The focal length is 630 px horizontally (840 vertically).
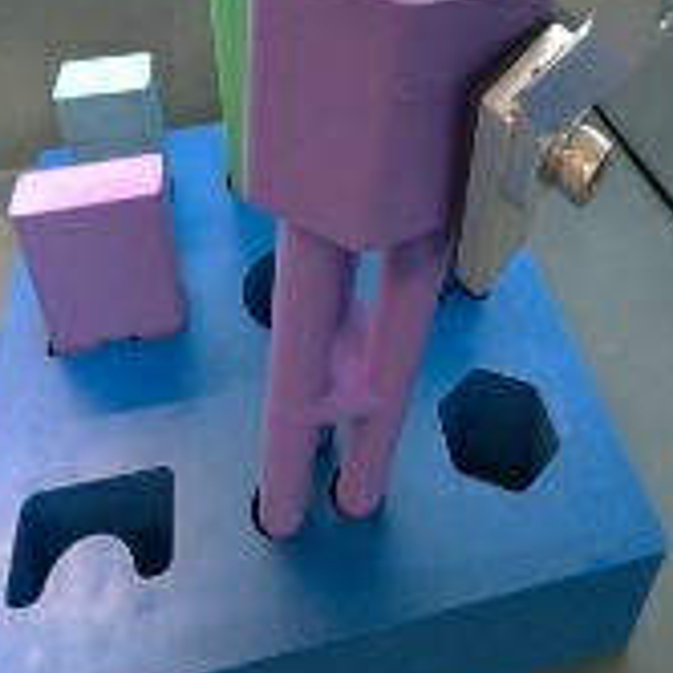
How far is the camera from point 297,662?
19.4cm

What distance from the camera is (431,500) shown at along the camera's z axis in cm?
21.5

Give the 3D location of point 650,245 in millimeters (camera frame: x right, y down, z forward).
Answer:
(184, -40, 360)

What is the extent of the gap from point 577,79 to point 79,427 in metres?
0.199

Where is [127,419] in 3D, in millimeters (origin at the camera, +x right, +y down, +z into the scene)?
(-76, 23, 237)

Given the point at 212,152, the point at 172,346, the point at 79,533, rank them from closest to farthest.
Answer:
the point at 79,533
the point at 172,346
the point at 212,152

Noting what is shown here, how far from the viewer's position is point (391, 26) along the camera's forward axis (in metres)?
0.102

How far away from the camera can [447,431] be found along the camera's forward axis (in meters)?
0.251

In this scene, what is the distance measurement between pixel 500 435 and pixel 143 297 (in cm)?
14.9

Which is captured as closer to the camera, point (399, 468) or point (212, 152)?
point (399, 468)

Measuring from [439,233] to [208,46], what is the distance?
31.6 cm

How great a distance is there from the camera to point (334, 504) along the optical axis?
0.219 metres

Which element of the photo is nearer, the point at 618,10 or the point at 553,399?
the point at 618,10

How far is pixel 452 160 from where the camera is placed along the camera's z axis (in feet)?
0.415

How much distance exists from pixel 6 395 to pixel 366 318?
0.146 metres

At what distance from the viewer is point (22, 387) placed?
0.247 metres

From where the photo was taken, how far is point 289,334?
0.510 feet

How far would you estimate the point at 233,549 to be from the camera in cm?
20.7

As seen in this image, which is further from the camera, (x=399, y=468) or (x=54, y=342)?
(x=54, y=342)

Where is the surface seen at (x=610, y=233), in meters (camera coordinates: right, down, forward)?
(0.163, -0.046, 0.368)

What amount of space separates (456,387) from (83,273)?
0.474 feet

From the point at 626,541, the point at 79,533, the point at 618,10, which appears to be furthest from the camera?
the point at 79,533

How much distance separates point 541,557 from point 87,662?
0.138 m
